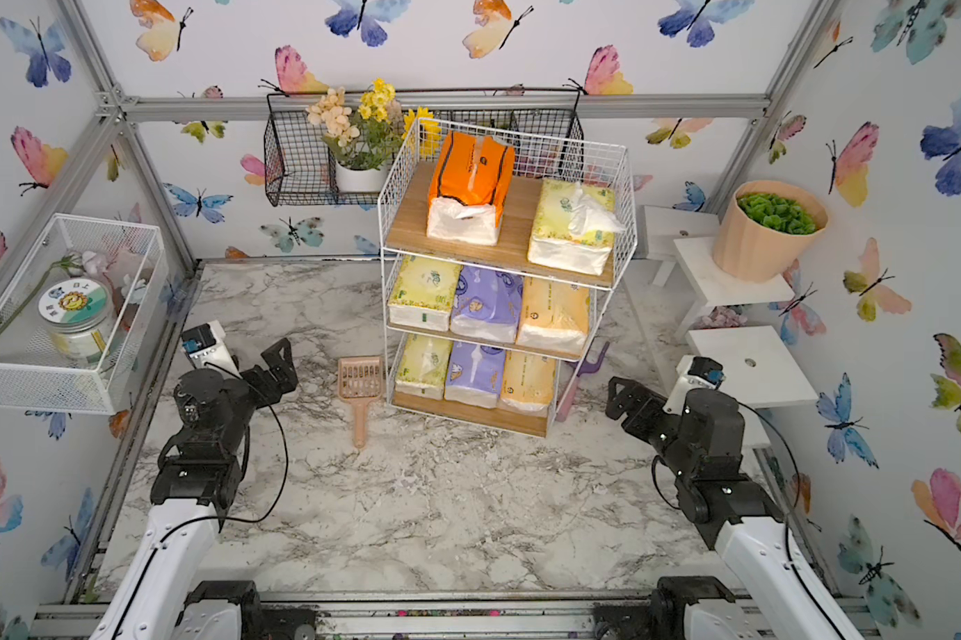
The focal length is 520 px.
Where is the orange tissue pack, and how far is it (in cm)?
(470, 186), 64.8 cm
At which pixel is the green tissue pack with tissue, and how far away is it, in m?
(574, 224), 0.630 m
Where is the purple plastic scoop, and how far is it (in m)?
(583, 366), 1.054 m
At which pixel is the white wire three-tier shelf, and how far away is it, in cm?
(505, 254), 67.6 cm
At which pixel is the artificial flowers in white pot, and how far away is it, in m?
(363, 149), 0.942 m
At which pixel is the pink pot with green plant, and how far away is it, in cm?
(764, 228), 79.0 cm
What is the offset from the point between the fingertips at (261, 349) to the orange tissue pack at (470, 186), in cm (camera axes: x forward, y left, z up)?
-15.8, -30.3, 21.3
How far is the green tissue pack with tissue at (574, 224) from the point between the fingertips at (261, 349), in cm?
48.9
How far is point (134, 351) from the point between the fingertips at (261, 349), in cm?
17.3
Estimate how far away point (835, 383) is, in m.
0.821
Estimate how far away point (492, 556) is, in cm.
82.9
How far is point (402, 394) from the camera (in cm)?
99.8
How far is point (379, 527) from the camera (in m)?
0.854
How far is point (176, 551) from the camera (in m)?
0.505
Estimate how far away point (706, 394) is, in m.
0.645
